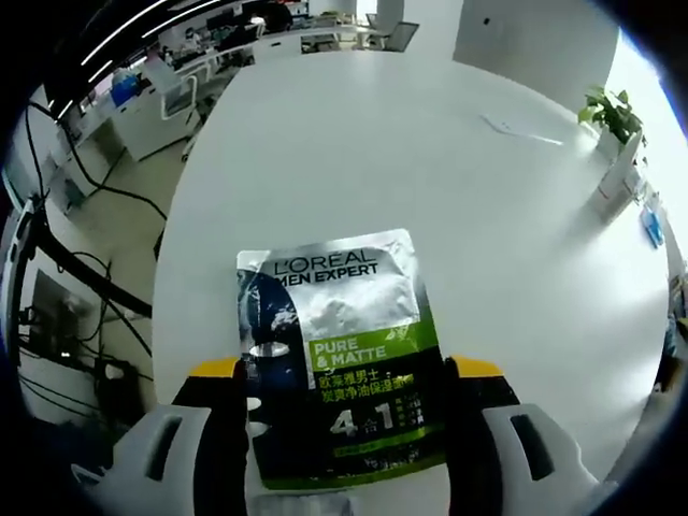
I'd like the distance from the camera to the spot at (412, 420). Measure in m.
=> Approximately 0.098 m.
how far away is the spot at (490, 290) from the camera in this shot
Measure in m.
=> Approximately 0.137 m.
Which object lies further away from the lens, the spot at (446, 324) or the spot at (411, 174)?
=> The spot at (411, 174).
